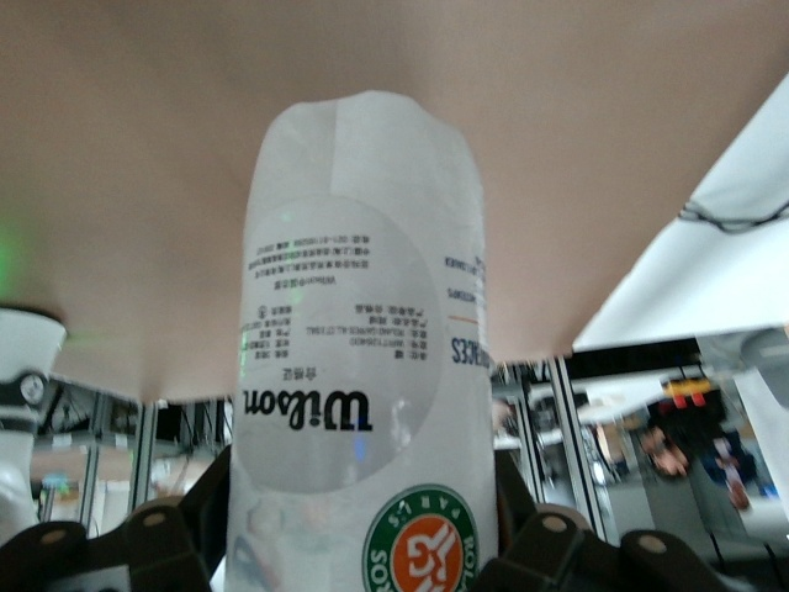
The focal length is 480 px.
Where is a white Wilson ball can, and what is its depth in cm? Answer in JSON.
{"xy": [363, 486], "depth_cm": 10.7}
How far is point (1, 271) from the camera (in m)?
0.606
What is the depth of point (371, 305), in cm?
11.6
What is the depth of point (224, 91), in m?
0.383
